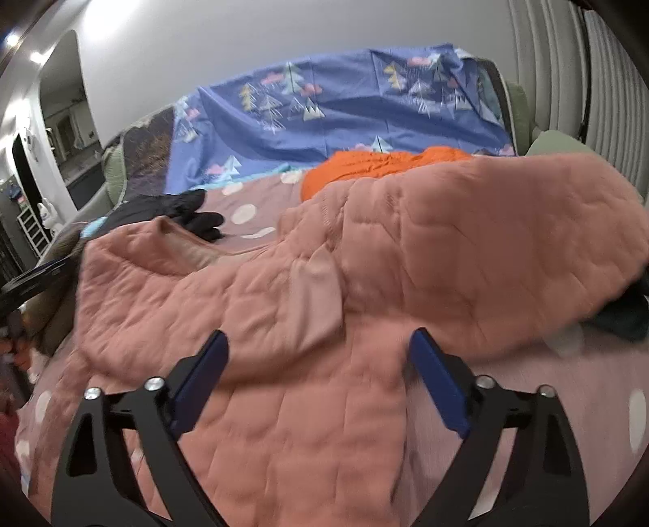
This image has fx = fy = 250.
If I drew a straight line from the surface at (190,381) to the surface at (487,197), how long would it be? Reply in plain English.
Somewhere around 186 millimetres.
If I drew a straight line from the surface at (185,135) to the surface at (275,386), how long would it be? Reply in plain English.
Somewhere around 1155 millimetres.
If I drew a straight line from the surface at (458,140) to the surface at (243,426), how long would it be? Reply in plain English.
Somewhere around 993 millimetres.
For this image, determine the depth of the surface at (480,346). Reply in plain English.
Approximately 155 millimetres.
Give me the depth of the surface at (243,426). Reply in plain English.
Looks like 153 millimetres.
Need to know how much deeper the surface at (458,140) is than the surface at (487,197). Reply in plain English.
It's 600 millimetres deeper.
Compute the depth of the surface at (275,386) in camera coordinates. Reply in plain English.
Roughly 174 millimetres.
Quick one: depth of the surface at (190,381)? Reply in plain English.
74 millimetres.
